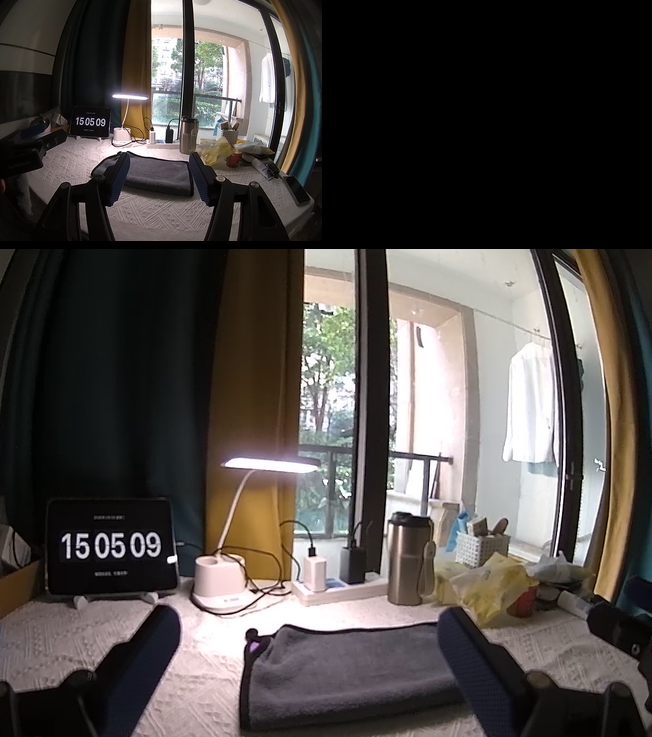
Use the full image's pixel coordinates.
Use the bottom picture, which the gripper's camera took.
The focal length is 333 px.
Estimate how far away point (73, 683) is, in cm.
6.3
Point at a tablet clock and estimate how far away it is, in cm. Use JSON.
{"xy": [112, 545], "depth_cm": 52.4}
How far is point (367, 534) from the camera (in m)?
0.80
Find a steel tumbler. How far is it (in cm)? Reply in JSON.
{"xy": [408, 567], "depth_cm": 57.2}
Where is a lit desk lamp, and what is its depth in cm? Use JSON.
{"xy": [221, 581], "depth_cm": 56.6}
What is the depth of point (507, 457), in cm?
184.9
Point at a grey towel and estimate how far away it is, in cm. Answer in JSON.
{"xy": [346, 670], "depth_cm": 36.4}
